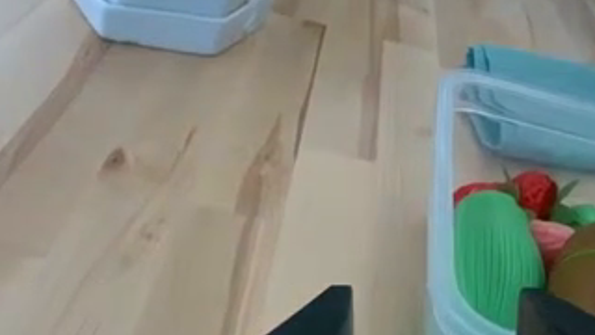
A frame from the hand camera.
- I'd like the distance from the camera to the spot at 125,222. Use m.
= 0.283
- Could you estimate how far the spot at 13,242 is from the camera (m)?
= 0.267
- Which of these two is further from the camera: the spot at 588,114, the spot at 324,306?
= spot at 588,114
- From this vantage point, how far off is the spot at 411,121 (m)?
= 0.387
